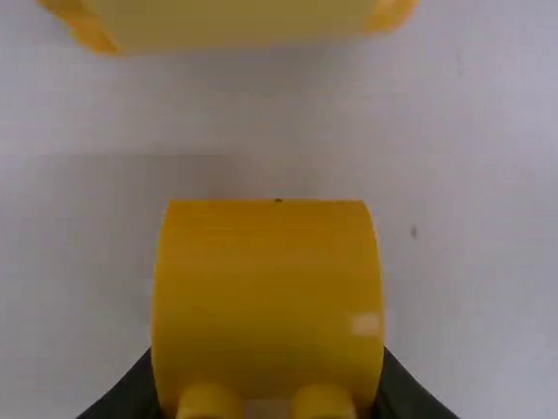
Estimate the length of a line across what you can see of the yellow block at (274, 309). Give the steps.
True span: about 3.6 cm
Opposite edges: (153, 309), (383, 309)
Span in the image = 383 - 153 = 230 px
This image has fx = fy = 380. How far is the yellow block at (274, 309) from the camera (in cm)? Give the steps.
Depth = focal length * true span / span in the image = 380 * 3.6 / 230 = 5.9 cm
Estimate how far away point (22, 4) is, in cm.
7.3
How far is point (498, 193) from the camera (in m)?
0.087
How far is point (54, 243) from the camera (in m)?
0.092
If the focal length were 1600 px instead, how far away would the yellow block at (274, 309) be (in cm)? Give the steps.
Depth = focal length * true span / span in the image = 1600 * 3.6 / 230 = 25.0 cm
